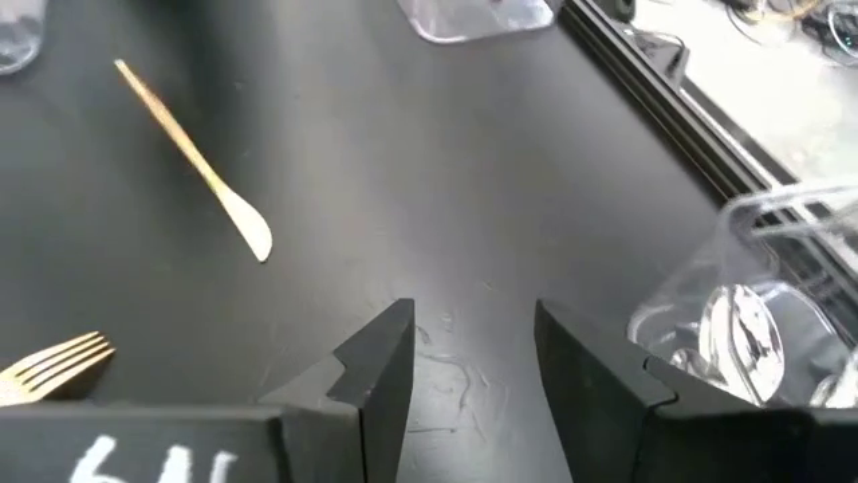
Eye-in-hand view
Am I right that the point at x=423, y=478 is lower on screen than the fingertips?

yes

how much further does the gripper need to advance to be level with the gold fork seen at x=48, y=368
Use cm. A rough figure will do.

9 centimetres

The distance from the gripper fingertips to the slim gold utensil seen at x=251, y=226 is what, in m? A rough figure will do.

0.22 metres

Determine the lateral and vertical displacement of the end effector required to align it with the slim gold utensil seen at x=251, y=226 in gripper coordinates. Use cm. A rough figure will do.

left by 13 centimetres; down by 3 centimetres

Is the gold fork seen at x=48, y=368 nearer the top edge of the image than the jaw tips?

no

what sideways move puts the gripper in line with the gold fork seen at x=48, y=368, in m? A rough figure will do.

left by 0.21 metres

